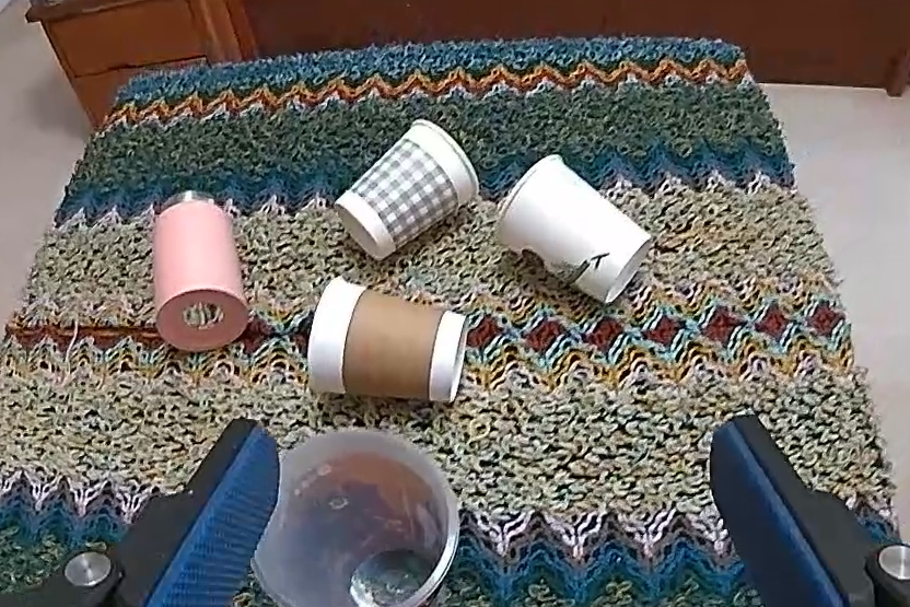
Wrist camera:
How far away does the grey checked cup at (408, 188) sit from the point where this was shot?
It's about 0.455 meters away.
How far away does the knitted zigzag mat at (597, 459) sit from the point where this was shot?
It's about 0.383 meters away.
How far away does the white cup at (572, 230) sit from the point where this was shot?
It's about 0.422 meters away.
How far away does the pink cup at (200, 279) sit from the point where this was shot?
It's about 0.406 meters away.
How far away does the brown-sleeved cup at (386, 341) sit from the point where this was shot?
It's about 0.375 meters away.
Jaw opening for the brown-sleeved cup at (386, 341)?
About 0.061 meters across.
